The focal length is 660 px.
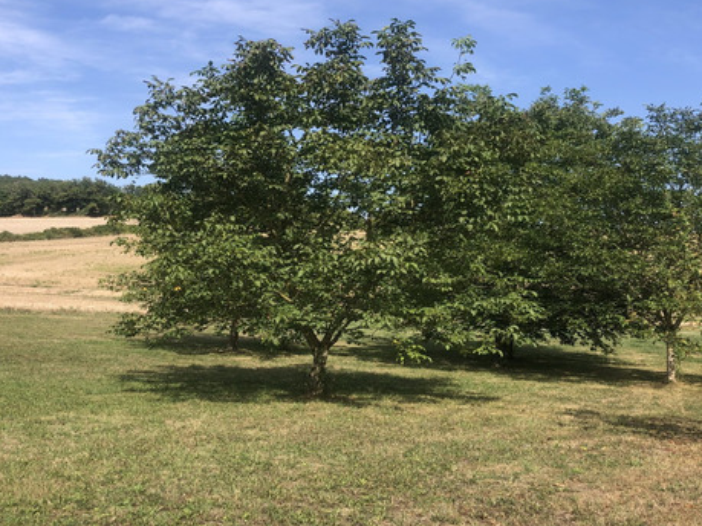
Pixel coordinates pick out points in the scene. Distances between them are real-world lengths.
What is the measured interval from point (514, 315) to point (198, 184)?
33.6ft

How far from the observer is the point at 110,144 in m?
21.1

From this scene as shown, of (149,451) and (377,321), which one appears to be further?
(377,321)

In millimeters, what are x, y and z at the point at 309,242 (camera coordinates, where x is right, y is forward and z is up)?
(-982, 15523, 494)

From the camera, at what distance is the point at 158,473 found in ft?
32.4

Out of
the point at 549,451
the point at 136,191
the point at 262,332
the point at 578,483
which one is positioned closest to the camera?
the point at 578,483

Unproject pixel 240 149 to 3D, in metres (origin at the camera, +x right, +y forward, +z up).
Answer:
(-2.58, 15.28, 2.67)

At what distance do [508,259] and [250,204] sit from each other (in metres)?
9.40

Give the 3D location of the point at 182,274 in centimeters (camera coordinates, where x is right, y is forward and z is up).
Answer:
(-376, 1459, -25)

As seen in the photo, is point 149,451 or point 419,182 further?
point 419,182

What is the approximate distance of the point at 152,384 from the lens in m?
19.3

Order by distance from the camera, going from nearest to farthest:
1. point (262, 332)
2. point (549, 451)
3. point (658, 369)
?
point (549, 451), point (262, 332), point (658, 369)

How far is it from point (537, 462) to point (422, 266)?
5.63 m

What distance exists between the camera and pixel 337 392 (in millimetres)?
18939

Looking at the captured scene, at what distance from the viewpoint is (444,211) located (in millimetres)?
16659

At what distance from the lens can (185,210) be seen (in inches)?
637

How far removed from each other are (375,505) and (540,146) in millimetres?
20249

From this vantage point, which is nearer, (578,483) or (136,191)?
(578,483)

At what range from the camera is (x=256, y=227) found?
1683 centimetres

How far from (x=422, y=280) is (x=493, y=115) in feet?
41.5

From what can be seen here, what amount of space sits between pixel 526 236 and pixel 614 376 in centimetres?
670

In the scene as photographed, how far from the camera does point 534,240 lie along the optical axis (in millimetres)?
24324

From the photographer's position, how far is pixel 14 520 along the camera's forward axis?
7810 mm
